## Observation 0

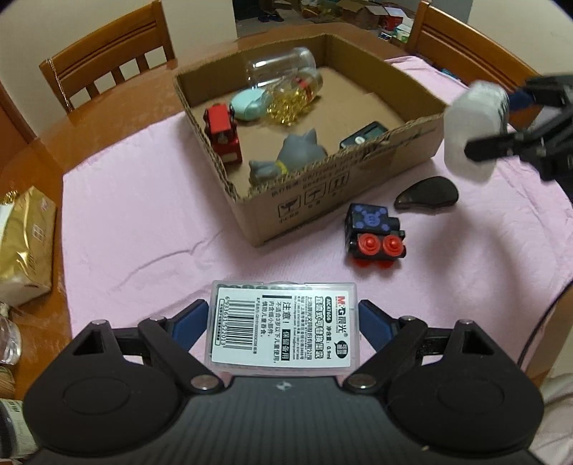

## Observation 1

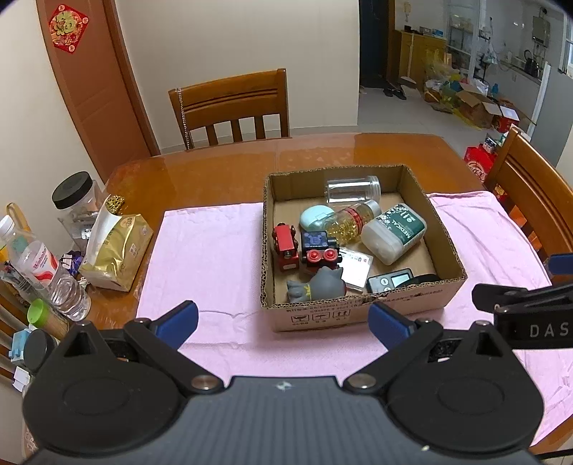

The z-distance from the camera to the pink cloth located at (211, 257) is forty-two centimetres.
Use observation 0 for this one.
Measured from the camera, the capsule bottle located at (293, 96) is twenty-seven centimetres away.
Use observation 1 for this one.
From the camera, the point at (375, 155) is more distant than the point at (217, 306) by twenty-two centimetres.
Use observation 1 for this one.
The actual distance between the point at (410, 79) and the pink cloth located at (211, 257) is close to three hundred seventy-eight centimetres.
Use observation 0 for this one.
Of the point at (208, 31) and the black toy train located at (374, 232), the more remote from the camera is the point at (208, 31).
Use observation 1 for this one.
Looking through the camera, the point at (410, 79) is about two hundred eighty-seven centimetres away.
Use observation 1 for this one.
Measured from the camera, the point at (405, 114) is two hundred forty-four centimetres away.
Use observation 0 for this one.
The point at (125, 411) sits four centimetres from the camera.
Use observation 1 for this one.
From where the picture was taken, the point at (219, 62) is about one hundred sixty-four centimetres away.
